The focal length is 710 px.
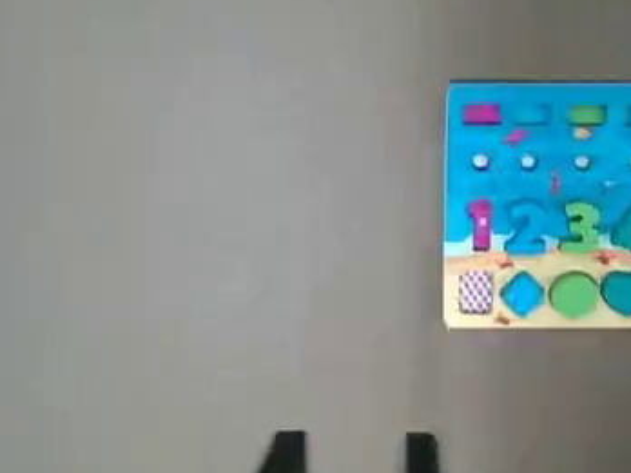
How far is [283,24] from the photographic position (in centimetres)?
46.4

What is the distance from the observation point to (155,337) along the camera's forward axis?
1.786 feet

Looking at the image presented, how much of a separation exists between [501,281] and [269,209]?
0.570 feet

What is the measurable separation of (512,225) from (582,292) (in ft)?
0.243

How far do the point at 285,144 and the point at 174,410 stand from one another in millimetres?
230

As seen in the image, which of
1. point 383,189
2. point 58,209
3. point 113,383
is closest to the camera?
point 383,189

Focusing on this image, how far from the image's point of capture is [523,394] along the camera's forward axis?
1.723 ft

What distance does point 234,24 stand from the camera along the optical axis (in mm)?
468

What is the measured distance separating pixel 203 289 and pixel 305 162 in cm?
12.2

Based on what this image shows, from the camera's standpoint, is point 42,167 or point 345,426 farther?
point 345,426

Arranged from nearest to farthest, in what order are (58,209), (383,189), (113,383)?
(383,189)
(58,209)
(113,383)

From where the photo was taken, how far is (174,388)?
21.91 inches

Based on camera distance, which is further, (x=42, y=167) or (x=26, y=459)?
(x=26, y=459)

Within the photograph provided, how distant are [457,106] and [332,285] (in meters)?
0.156

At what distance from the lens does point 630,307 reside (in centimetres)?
49.2

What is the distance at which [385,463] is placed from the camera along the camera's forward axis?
21.95 inches

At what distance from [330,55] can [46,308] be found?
28.4 cm

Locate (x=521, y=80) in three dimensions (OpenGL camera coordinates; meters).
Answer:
(0.137, 0.104, -0.456)

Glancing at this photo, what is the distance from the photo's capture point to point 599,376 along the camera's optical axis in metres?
0.513

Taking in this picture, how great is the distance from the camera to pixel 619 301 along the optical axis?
0.491 m

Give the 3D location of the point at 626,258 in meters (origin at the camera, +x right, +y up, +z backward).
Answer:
(0.222, -0.016, -0.481)

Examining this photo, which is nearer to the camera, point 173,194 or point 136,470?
point 173,194

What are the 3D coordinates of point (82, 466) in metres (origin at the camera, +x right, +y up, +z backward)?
(-0.186, -0.186, -0.587)
